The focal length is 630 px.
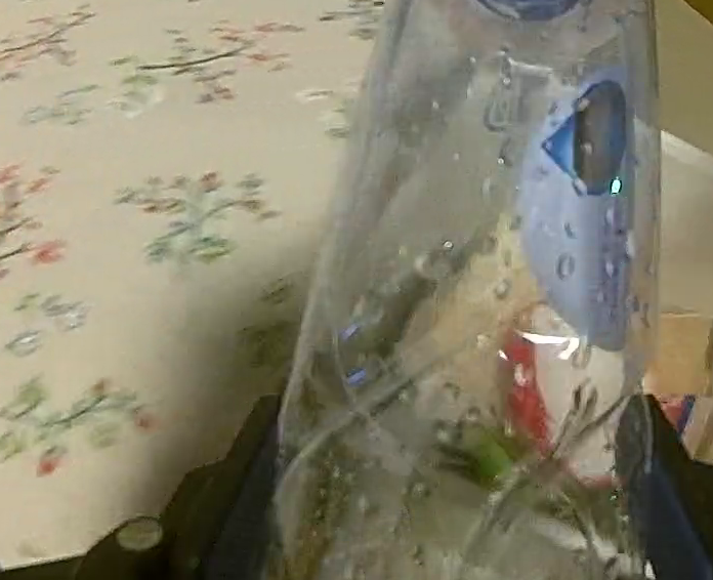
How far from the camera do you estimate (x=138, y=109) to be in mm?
236

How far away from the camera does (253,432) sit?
10.1cm

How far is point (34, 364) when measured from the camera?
18.4 centimetres

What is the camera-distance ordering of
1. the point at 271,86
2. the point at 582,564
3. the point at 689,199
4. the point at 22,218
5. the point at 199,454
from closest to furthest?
the point at 582,564 < the point at 199,454 < the point at 22,218 < the point at 271,86 < the point at 689,199

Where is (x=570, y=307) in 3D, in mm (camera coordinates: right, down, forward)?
(33, 3, 94)

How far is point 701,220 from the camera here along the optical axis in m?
0.328

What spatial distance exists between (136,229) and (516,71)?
0.148 m

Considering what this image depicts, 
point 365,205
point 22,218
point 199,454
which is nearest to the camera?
point 365,205

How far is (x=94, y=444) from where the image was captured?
0.173 meters

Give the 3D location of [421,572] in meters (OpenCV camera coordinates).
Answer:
(0.008, 0.039, 0.081)

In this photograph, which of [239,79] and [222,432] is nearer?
[222,432]

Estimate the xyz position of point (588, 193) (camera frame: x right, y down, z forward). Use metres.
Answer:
(0.038, -0.016, 0.099)

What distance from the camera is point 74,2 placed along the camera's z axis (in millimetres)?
273

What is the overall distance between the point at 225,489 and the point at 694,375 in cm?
34.4

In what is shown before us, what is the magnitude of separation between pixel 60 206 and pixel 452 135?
6.52 inches

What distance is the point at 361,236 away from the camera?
0.349 feet

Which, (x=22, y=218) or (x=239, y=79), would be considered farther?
(x=239, y=79)

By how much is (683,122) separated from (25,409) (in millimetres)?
754

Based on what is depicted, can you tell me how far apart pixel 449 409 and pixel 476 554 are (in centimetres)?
2.2

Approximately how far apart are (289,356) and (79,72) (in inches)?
6.42

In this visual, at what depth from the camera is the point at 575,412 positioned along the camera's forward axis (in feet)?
0.296

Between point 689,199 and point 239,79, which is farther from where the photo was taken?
point 689,199

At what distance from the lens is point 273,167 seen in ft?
0.730
